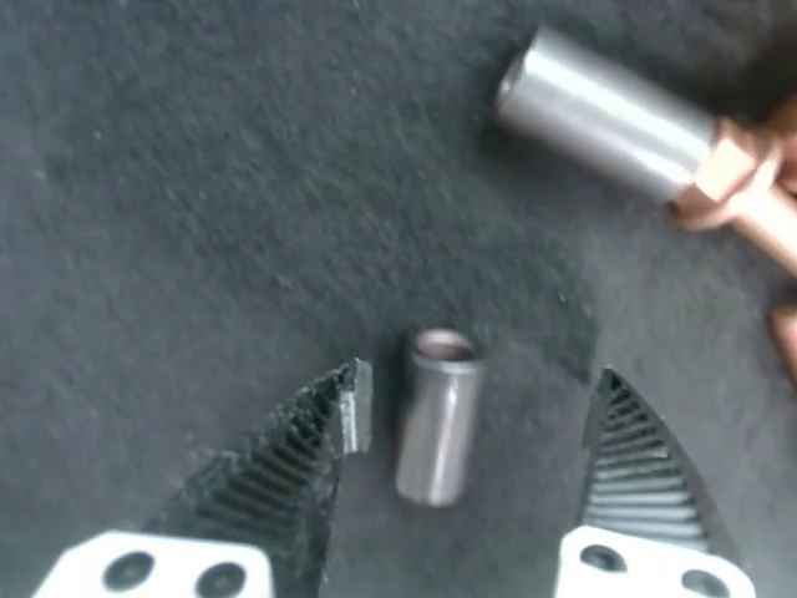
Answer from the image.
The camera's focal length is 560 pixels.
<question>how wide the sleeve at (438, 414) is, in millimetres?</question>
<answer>16 millimetres</answer>
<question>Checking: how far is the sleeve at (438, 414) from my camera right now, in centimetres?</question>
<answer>12.1 centimetres</answer>
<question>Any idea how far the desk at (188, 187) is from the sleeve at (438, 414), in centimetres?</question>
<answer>7.0 centimetres</answer>
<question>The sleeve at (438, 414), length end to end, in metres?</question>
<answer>0.041 metres</answer>
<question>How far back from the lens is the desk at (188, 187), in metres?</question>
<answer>0.114 metres</answer>
